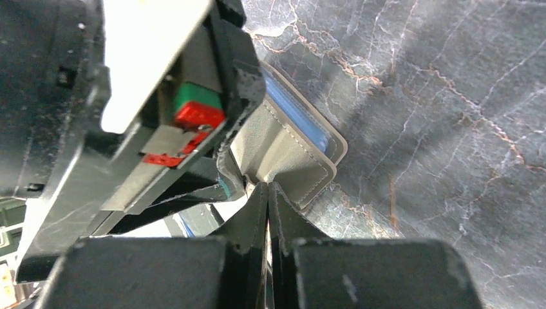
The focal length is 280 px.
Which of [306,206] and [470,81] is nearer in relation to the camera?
[470,81]

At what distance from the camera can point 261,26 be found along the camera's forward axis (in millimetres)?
150

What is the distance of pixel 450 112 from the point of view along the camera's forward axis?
9.4 centimetres

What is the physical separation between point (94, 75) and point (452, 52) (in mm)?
101

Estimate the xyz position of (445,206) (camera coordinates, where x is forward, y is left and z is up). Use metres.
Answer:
(0.102, -0.064, -0.019)

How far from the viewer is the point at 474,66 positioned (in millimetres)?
86

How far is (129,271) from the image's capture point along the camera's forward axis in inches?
1.23

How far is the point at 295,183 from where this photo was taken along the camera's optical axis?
0.456ft

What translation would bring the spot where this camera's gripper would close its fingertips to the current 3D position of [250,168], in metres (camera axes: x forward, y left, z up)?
(0.004, 0.010, 0.010)

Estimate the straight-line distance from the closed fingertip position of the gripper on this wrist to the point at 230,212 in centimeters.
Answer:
8.2

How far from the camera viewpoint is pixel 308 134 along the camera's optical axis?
0.13 m

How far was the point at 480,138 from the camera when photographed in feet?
0.29

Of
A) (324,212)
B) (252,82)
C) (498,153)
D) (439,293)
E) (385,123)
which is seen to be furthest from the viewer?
(324,212)

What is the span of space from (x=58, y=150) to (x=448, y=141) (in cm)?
11.5

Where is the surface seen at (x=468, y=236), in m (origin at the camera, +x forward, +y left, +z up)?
(0.099, -0.071, -0.029)

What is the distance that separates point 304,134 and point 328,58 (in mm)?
36

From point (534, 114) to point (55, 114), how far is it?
0.12 metres

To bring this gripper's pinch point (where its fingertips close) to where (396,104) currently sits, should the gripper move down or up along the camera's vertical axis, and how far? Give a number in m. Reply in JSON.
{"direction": "up", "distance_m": 0.037}

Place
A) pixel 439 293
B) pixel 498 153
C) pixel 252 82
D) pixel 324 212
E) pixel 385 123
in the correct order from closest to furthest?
pixel 439 293
pixel 252 82
pixel 498 153
pixel 385 123
pixel 324 212

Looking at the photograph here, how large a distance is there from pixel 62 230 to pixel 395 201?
115 millimetres

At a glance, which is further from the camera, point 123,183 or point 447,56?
point 447,56

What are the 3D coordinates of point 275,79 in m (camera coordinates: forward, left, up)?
(0.150, -0.002, 0.041)

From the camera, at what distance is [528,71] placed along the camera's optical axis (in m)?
0.08

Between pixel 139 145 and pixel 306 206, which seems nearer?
pixel 139 145

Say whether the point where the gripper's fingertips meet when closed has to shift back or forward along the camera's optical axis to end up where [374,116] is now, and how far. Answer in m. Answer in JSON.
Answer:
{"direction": "back", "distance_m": 0.035}

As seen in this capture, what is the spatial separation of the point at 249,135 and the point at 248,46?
84 mm

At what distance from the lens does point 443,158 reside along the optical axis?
99 mm
